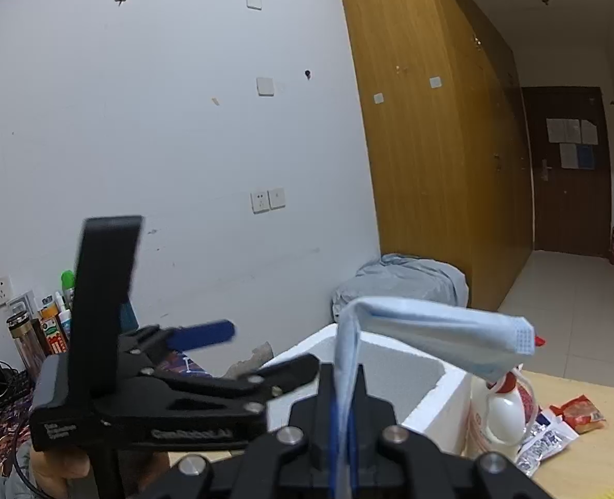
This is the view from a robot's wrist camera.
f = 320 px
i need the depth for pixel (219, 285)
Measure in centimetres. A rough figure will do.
123 centimetres.
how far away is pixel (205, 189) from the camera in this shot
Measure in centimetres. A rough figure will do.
117 centimetres.
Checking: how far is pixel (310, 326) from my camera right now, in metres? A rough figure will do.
1.56 metres.
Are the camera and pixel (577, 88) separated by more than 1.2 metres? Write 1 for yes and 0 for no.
1
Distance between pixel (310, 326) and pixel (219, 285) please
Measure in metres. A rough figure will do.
0.55 metres.
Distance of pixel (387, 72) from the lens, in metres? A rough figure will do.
1.56 metres.
